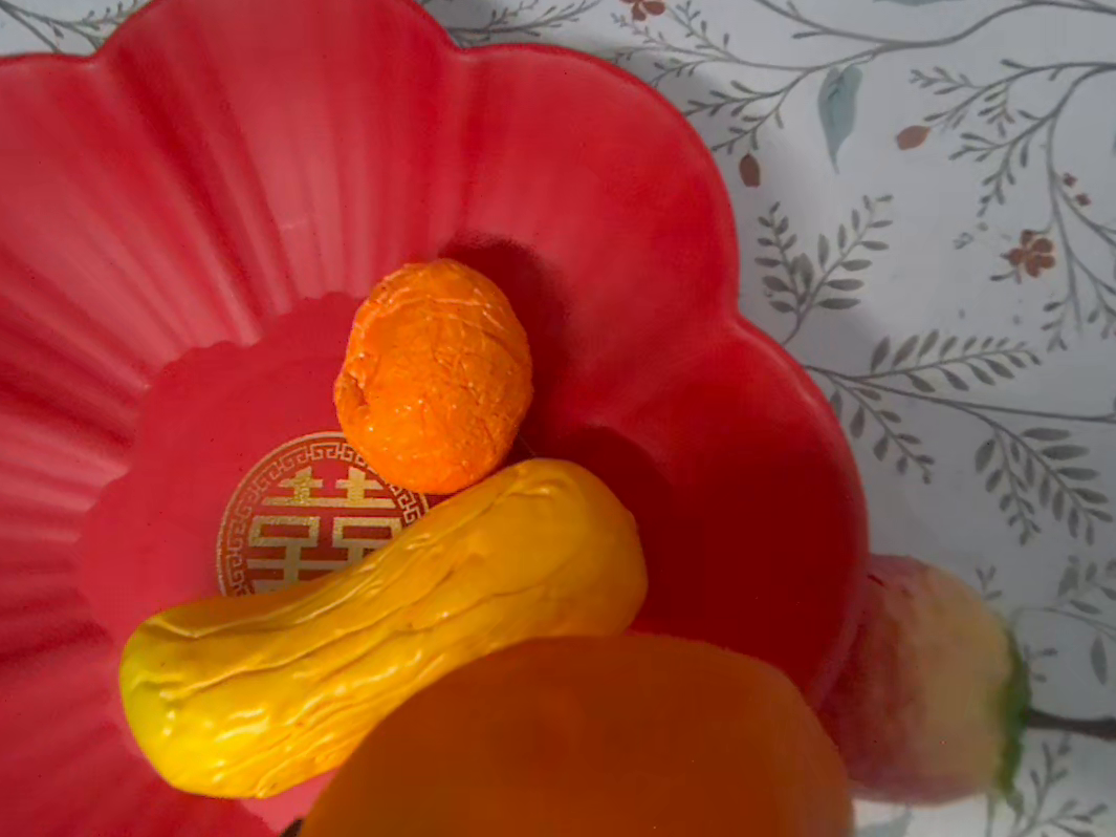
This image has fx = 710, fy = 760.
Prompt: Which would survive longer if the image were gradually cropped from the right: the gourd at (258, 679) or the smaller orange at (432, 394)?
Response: the gourd

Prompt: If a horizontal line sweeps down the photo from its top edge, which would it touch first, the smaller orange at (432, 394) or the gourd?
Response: the smaller orange

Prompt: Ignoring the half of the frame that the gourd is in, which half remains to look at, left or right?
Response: right

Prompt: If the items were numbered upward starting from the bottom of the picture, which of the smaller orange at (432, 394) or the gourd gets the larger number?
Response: the smaller orange

